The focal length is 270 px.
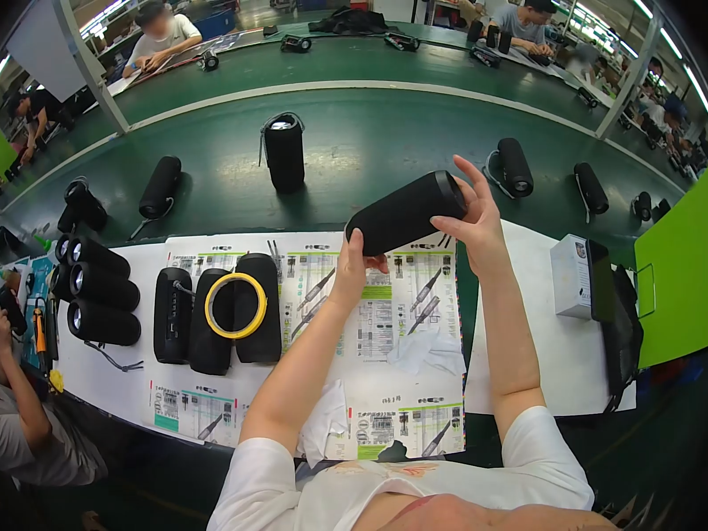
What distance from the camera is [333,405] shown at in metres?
0.357

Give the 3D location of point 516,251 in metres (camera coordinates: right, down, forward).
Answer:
(0.326, -0.029, 0.472)

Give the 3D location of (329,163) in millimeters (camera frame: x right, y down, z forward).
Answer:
(-51, -219, 550)

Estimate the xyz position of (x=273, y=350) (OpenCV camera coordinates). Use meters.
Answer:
(-0.112, 0.119, 0.354)

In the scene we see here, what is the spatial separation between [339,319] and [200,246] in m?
0.305

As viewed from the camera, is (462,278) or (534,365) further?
(462,278)

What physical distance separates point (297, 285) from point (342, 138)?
0.369 m

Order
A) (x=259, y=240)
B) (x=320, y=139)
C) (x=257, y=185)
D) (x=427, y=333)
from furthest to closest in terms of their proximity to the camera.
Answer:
(x=320, y=139) > (x=257, y=185) > (x=259, y=240) > (x=427, y=333)

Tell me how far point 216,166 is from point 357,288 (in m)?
0.460

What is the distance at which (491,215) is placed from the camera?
27.7cm

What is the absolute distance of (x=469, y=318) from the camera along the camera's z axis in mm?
415

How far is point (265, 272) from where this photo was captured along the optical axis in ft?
1.272

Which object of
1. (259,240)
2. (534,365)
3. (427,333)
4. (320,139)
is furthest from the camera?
(320,139)

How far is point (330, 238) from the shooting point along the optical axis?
467 millimetres

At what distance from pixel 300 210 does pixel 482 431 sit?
509 mm

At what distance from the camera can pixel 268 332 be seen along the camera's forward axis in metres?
0.357

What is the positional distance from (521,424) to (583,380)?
0.275m

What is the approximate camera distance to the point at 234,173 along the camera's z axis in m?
0.537

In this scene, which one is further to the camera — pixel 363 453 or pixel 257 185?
pixel 257 185

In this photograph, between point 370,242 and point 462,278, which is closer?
point 370,242

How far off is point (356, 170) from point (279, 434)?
499mm

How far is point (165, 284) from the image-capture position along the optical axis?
1.178ft

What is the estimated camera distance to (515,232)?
0.485 m
